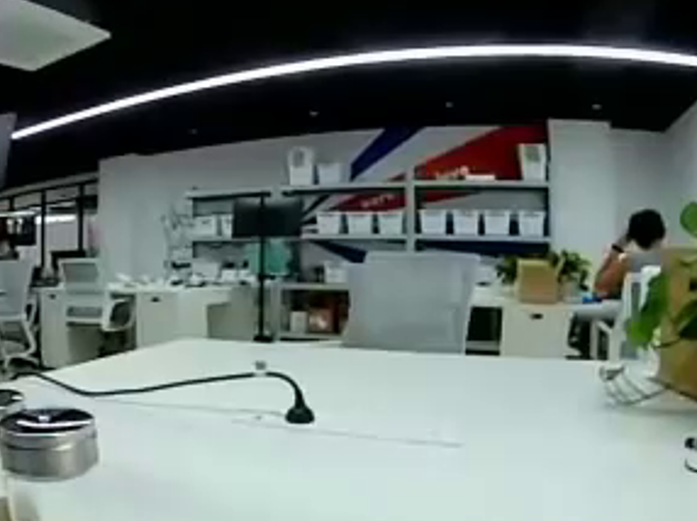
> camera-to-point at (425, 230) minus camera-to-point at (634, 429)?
By about 4.54 m.
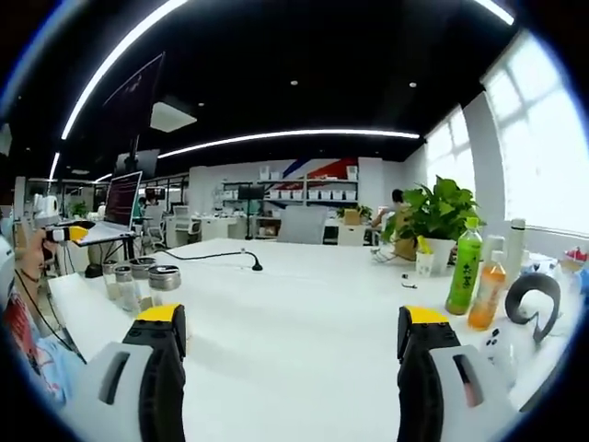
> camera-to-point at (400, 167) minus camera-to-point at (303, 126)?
By about 1.11 m.
